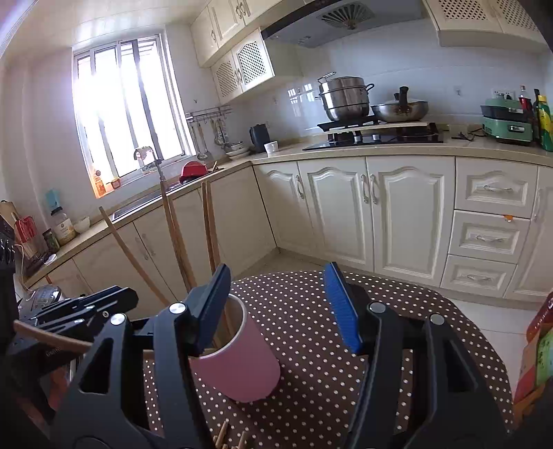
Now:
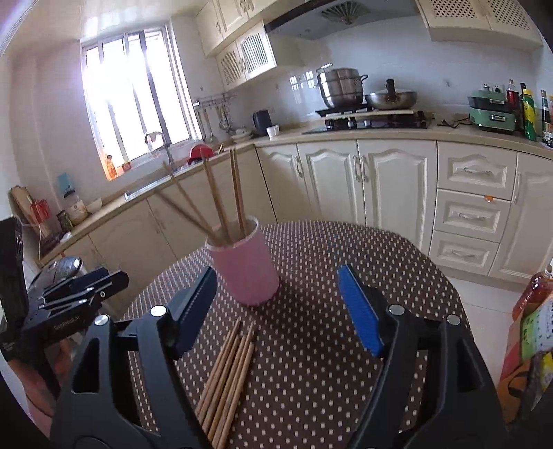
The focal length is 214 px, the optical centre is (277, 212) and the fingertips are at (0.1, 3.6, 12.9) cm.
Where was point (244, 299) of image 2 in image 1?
[233, 397]
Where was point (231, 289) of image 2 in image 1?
[217, 384]
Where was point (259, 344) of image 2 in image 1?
out of view
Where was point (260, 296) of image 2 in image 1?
[254, 393]
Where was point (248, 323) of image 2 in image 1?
[239, 429]
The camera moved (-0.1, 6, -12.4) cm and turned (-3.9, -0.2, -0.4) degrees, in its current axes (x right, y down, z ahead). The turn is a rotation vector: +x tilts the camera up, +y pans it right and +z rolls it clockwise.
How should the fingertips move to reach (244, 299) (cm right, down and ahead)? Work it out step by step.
In image 1: (233, 397)
Lens distortion: too large to triangulate
Depth by eye ≈ 30.1 cm
Right of the camera ≈ -5.0 cm
Down from the camera ≈ 13.1 cm
From the fingertips = (right, down, depth) − fingertips = (-5.0, 13.1, 30.1) − (0.1, 3.6, 12.9) = (-5.1, 9.5, 17.2) cm
Would closing now pinch that exact spot? no
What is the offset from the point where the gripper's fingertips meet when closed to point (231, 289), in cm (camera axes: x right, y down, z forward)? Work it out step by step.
In image 1: (217, 384)
Lens distortion: too large to triangulate
Depth by eye ≈ 30.5 cm
Right of the camera ≈ -7.1 cm
Down from the camera ≈ 11.7 cm
From the fingertips = (right, down, depth) − fingertips = (-7.1, 11.7, 30.5) − (0.1, 3.6, 12.9) = (-7.2, 8.1, 17.6) cm
Would closing now pinch that exact spot? no
